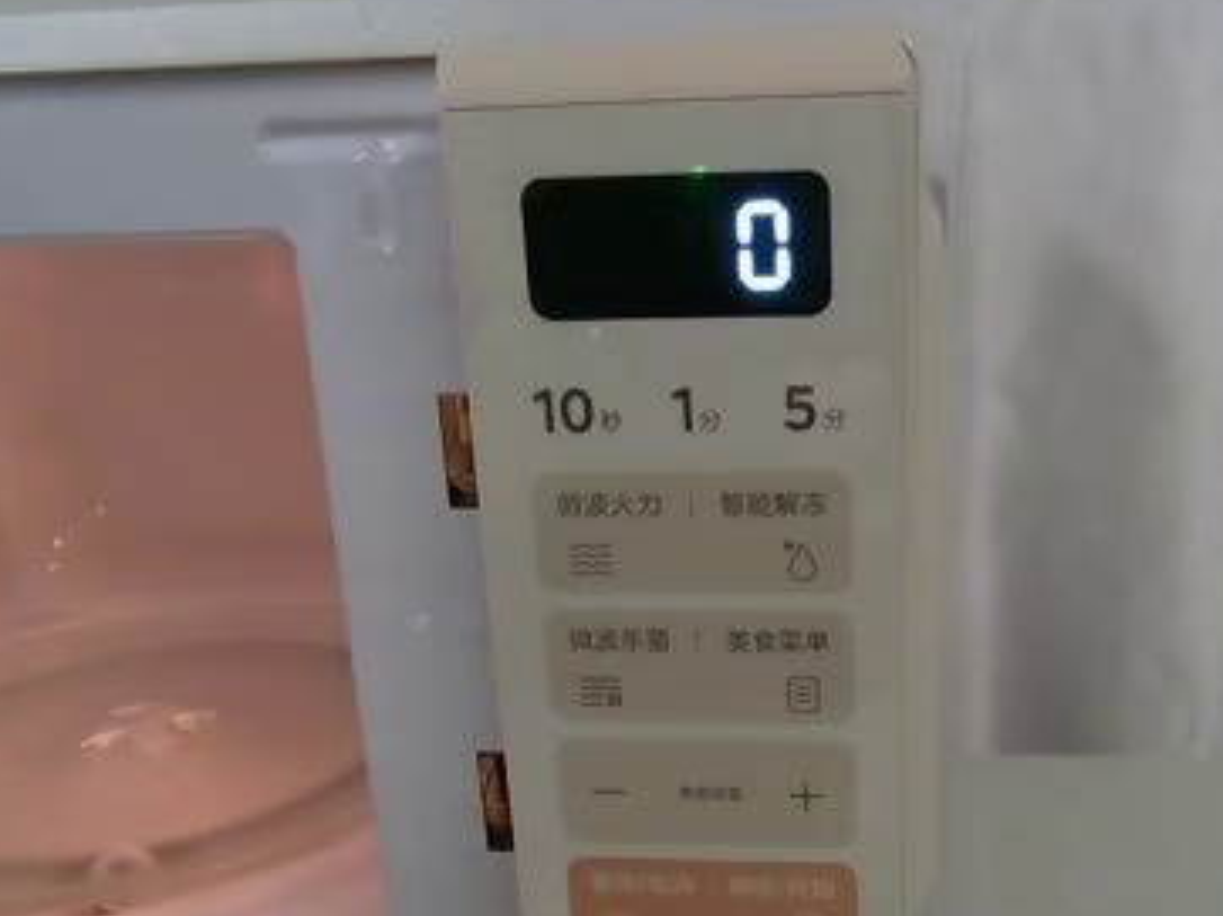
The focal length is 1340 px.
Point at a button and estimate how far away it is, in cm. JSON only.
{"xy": [660, 792], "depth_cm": 26.3}
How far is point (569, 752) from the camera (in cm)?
26.2
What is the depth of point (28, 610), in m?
0.564
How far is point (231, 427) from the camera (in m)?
0.573
